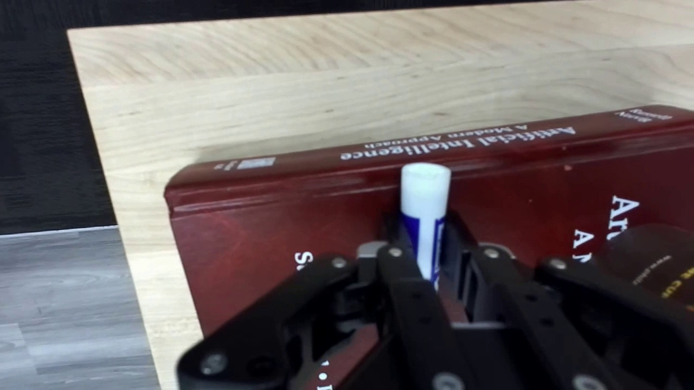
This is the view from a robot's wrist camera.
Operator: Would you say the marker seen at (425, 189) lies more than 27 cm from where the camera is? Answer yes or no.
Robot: No.
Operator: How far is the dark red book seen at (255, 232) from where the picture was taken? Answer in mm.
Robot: About 169 mm from the camera.
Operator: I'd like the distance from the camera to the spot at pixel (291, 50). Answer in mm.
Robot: About 185 mm from the camera.
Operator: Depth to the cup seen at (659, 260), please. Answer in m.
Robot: About 0.159 m.
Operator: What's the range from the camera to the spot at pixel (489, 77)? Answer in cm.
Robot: Depth: 19.6 cm.
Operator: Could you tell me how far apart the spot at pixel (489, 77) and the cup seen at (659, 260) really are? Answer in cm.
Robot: approx 10.7 cm
